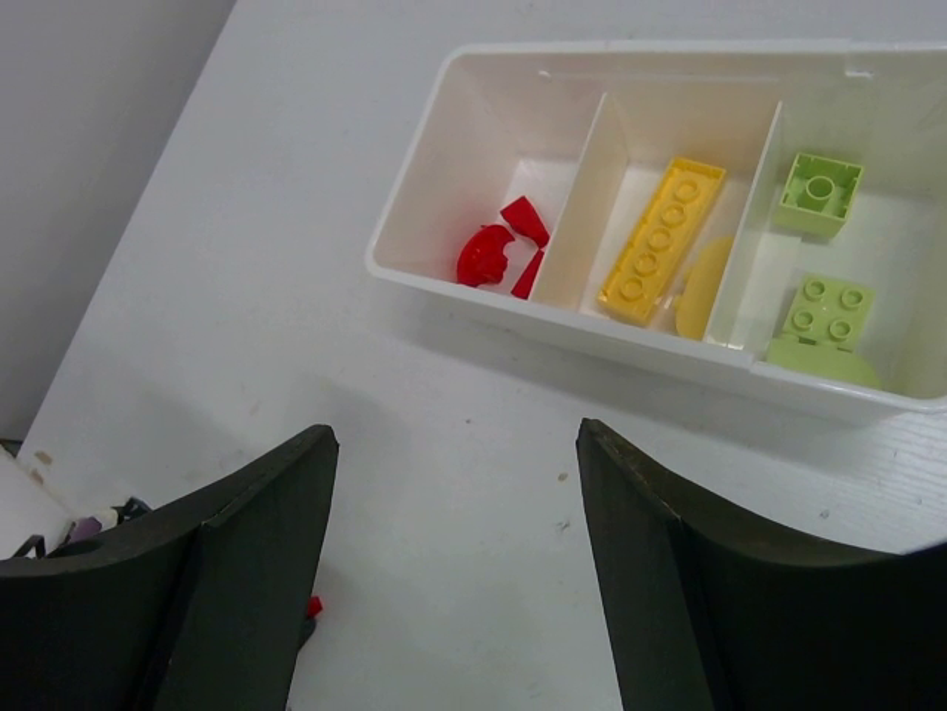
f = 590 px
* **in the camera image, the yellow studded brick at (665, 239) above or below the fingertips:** above
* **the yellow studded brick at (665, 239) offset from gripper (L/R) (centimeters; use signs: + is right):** +11
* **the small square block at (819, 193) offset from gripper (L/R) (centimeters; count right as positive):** +18
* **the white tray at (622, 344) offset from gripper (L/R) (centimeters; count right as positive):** +7
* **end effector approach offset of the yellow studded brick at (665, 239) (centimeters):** 18
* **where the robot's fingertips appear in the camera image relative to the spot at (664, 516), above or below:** above
